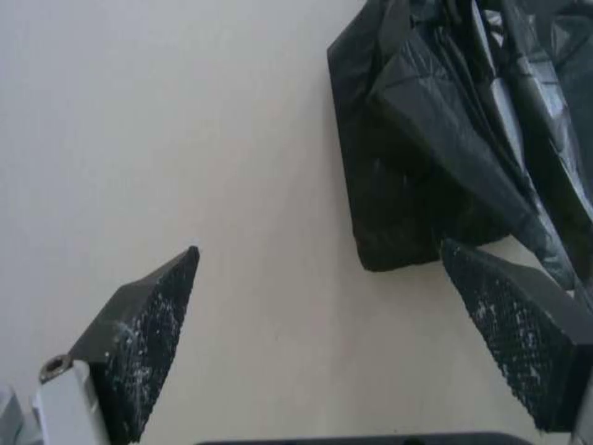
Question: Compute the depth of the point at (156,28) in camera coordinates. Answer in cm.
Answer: The camera is 37.7 cm from the point at (156,28).

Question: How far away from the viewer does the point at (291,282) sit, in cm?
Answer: 45.6 cm from the camera.

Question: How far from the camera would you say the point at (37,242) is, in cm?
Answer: It's about 40.3 cm away.

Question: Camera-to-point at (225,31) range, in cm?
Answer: Roughly 37.6 cm.

